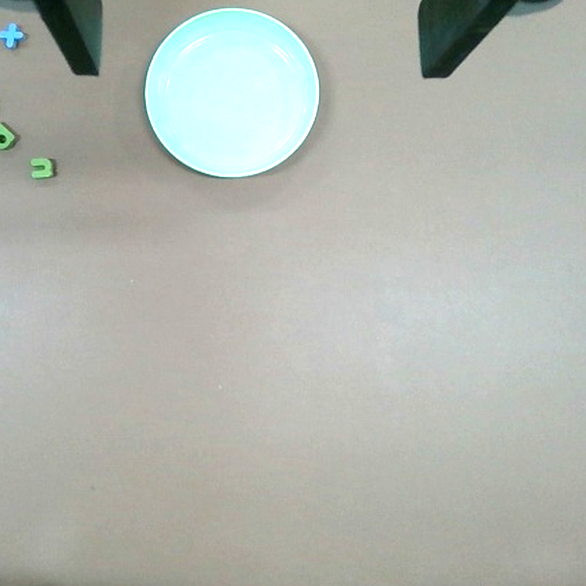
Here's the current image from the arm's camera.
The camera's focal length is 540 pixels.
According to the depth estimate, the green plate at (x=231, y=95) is 25.2 inches from the camera.
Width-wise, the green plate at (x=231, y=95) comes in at 8.0 inches.
